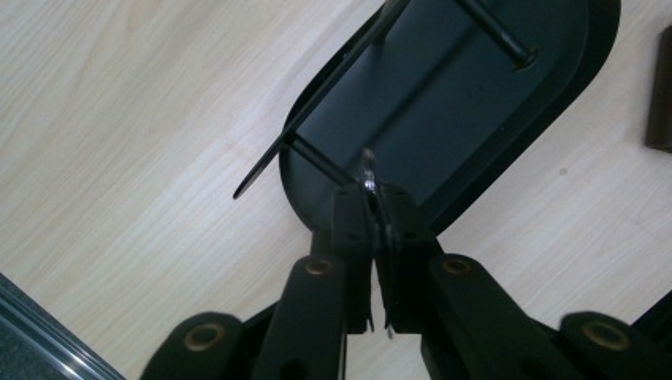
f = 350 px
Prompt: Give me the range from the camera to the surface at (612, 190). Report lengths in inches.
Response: 12 in.

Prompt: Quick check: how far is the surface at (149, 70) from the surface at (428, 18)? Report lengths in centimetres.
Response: 23 cm.

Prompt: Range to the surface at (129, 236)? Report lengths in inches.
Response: 12 in.

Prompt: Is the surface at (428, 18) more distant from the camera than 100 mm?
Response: Yes.

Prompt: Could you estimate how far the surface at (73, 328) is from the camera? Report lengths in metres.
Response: 0.30 m.

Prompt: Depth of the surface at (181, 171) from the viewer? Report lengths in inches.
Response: 11 in.

